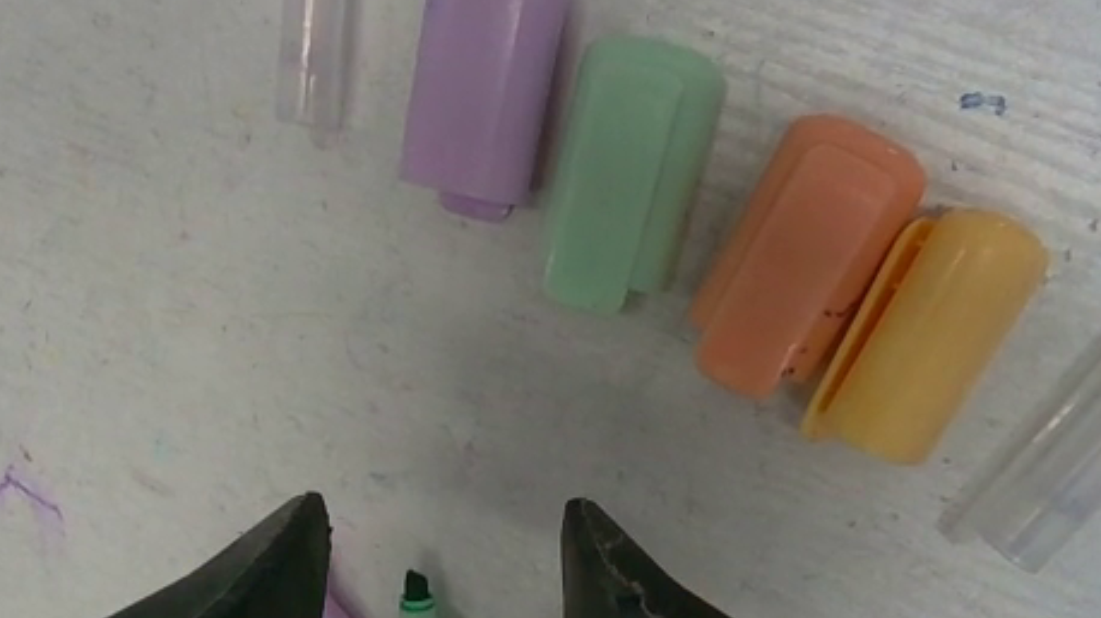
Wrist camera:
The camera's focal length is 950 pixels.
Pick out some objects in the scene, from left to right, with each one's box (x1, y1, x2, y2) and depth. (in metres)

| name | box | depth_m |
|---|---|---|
| green highlighter | [546, 36, 726, 313] | 0.149 |
| orange marker cap | [690, 115, 926, 399] | 0.145 |
| yellow marker cap | [803, 209, 1048, 464] | 0.140 |

